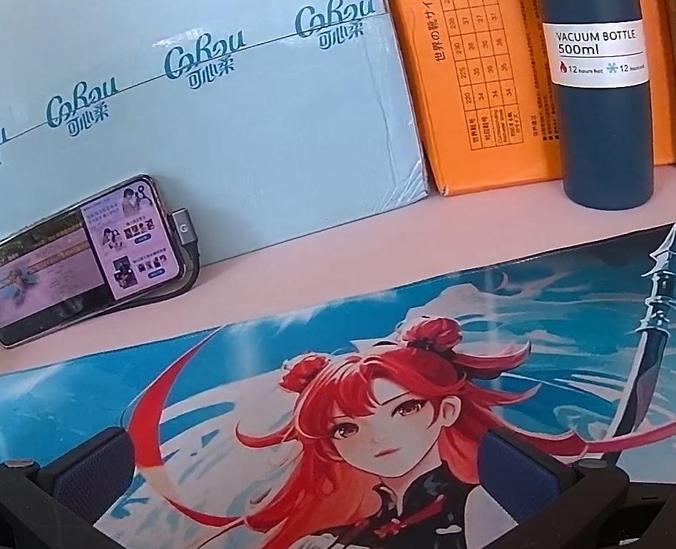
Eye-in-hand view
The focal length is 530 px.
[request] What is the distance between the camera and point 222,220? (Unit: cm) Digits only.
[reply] 36.2
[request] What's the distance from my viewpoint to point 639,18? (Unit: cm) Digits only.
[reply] 25.5
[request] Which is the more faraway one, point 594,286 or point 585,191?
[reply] point 585,191
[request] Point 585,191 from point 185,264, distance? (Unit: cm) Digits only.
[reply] 26.7
